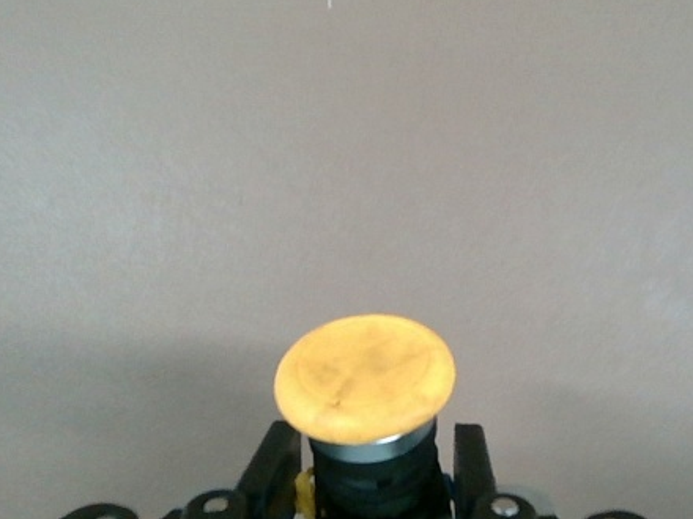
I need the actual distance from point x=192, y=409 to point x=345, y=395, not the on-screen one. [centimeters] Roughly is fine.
Approximately 19 centimeters
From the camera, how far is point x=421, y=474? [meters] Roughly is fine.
Approximately 0.14 meters
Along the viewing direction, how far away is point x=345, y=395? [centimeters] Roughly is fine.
Approximately 12 centimeters
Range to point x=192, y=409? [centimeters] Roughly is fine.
Approximately 29 centimeters
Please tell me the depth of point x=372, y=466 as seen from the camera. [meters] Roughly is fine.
Approximately 0.13 meters
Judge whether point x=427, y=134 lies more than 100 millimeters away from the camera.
Yes
